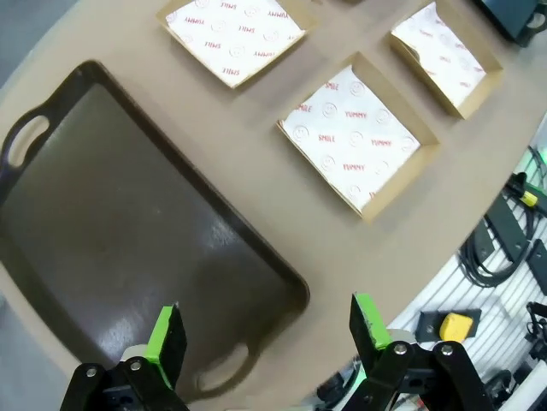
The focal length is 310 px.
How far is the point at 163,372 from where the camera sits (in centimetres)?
9.8

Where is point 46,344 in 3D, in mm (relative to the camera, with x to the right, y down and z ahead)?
(-321, 192, 325)

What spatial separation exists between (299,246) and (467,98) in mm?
299

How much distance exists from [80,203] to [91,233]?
39 millimetres

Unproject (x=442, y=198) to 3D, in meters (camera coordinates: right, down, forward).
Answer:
(0.211, -0.014, 0.347)

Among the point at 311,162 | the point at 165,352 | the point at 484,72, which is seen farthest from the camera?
the point at 484,72

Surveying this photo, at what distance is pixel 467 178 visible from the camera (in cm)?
34.8

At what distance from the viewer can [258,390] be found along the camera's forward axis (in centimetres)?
34.2

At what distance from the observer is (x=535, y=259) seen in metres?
0.508

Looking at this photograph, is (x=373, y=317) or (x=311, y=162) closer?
(x=373, y=317)

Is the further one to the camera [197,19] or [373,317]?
[197,19]

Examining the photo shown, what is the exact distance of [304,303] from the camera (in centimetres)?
31.4

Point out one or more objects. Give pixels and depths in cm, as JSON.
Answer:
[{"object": "yellow block", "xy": [455, 325], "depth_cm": 47.2}]

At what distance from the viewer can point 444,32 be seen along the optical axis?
1.116ft

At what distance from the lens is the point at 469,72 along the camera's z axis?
0.341 m

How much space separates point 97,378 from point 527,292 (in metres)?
0.798

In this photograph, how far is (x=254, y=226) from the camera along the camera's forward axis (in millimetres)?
335

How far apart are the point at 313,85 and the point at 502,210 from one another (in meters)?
0.465
